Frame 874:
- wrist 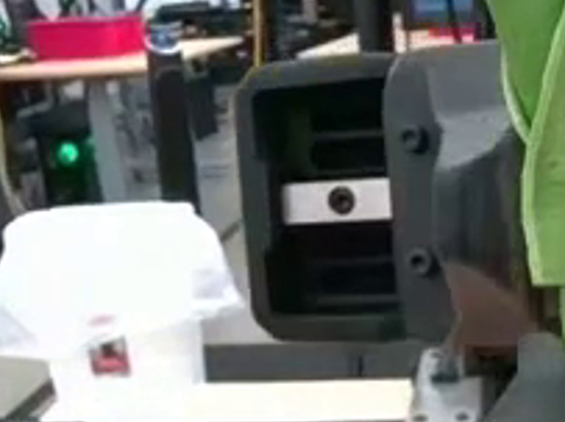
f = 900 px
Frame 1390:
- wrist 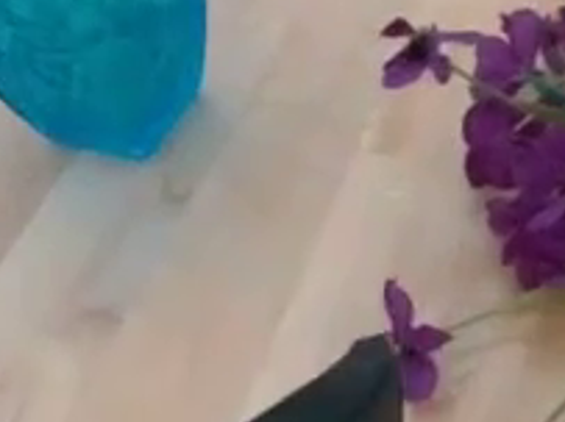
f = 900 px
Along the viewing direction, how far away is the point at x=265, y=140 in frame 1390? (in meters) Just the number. 0.33
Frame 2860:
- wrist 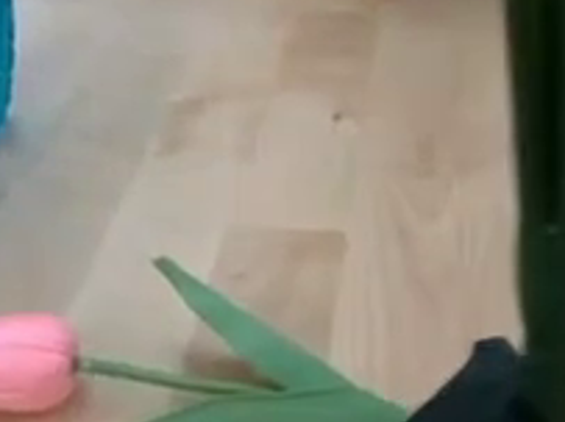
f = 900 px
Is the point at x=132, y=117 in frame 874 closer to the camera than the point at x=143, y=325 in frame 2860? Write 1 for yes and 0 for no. 0
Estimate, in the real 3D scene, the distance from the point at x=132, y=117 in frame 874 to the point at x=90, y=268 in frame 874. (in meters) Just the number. 2.40
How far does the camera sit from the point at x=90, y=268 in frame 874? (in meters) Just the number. 2.34
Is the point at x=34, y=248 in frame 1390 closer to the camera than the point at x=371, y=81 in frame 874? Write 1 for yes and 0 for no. 0
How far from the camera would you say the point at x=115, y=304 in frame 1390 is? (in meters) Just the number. 0.29
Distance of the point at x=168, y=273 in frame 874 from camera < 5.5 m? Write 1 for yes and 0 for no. 1
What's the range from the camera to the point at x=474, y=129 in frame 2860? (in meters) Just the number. 0.44
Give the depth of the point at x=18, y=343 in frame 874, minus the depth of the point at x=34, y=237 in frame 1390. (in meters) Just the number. 2.12
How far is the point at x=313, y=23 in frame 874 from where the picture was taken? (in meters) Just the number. 5.23
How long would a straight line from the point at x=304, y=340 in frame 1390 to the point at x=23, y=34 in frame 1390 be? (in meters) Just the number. 0.12
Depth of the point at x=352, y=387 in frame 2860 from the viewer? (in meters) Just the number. 0.30
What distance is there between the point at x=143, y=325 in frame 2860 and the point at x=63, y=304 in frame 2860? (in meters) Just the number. 0.03
